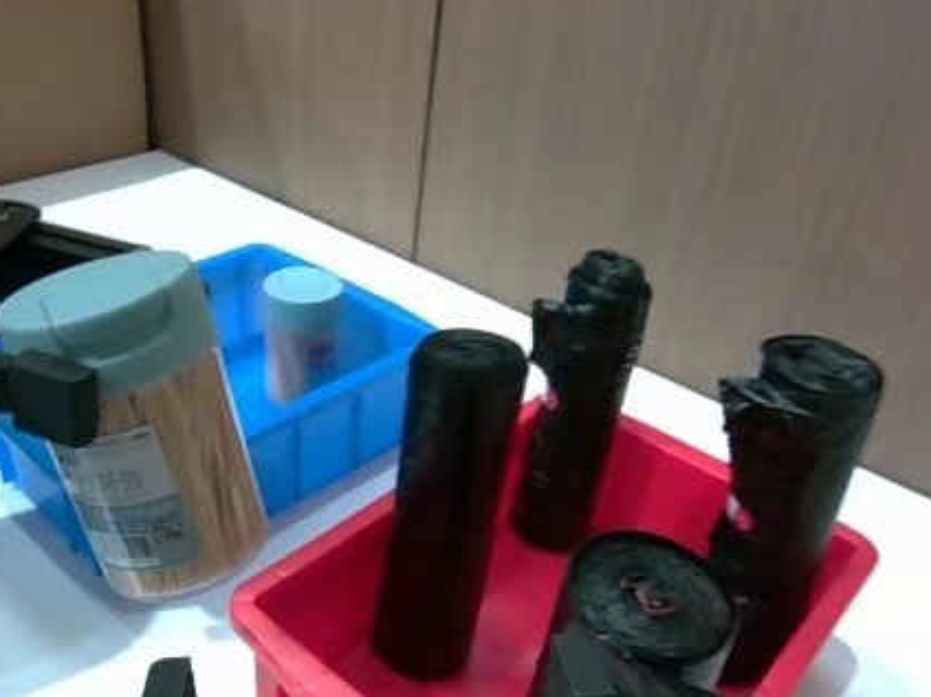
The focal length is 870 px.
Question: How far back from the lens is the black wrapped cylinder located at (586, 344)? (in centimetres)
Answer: 39.9cm

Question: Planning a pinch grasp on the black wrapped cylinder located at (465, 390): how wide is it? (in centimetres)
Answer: 4.0cm

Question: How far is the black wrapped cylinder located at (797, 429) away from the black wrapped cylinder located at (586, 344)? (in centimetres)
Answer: 10.1cm

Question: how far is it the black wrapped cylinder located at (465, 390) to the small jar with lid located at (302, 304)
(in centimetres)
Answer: 22.0cm

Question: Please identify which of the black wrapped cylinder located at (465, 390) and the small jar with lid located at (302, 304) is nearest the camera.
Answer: the black wrapped cylinder

